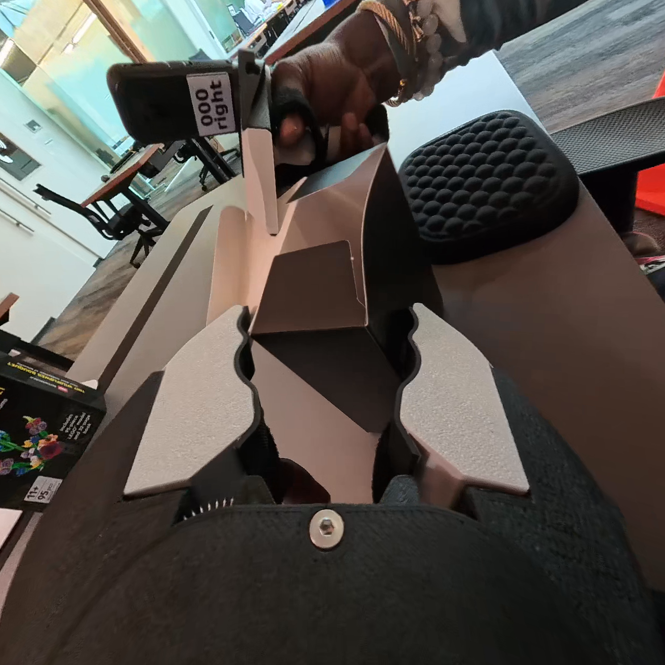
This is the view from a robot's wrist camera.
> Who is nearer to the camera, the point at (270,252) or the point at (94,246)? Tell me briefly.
Closer: the point at (270,252)
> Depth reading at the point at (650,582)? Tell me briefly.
The camera is 110 mm from the point at (650,582).
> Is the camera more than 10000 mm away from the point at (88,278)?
no
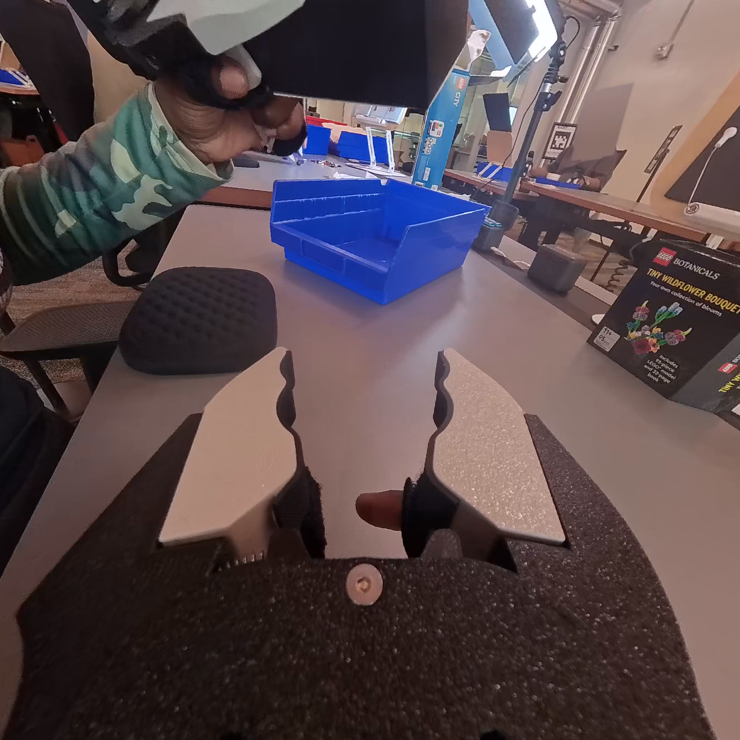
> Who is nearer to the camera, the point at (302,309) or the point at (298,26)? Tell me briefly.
Closer: the point at (298,26)
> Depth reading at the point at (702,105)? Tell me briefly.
The camera is 3314 mm from the point at (702,105).
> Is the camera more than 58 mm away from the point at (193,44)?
yes
